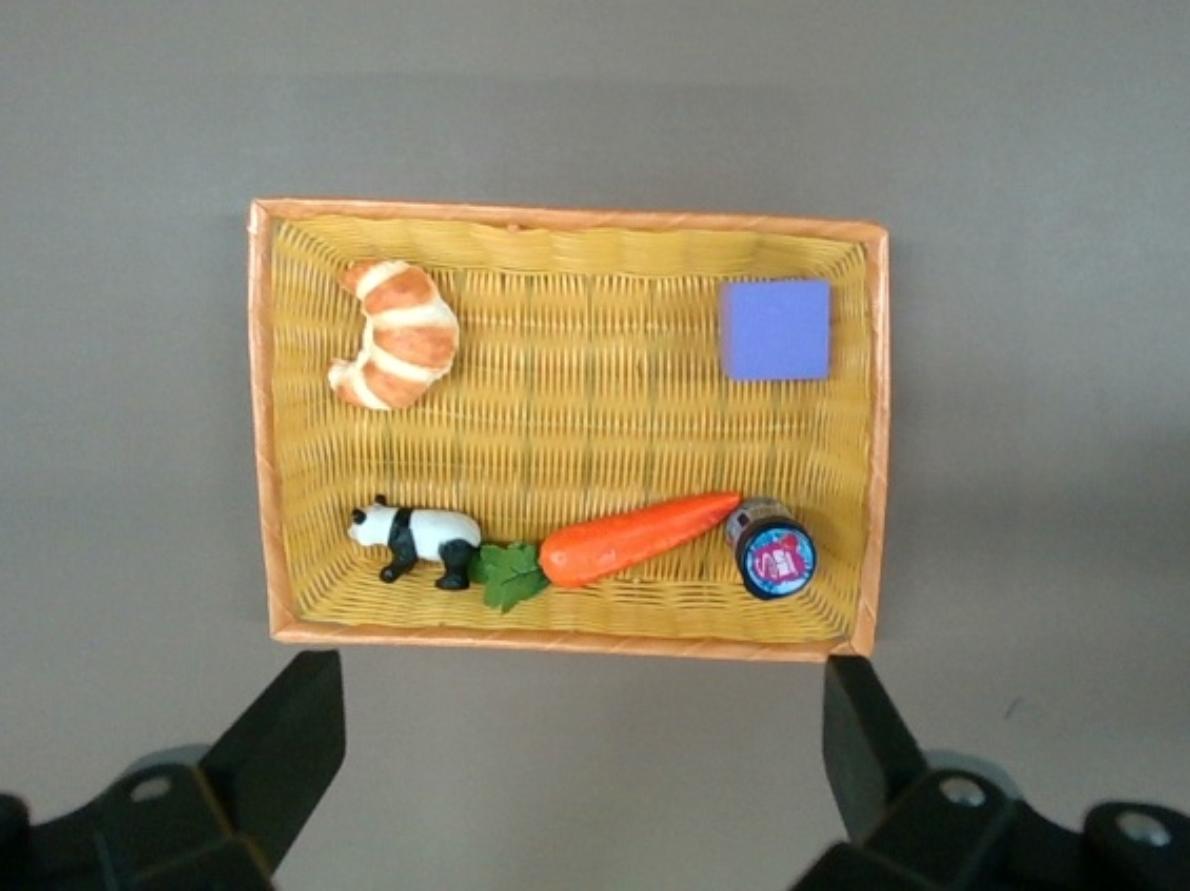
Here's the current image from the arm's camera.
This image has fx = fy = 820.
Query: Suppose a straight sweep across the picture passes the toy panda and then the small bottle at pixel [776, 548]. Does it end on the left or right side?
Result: right
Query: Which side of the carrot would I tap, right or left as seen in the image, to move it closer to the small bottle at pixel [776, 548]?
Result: left
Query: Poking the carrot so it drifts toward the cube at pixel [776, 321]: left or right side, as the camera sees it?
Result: left
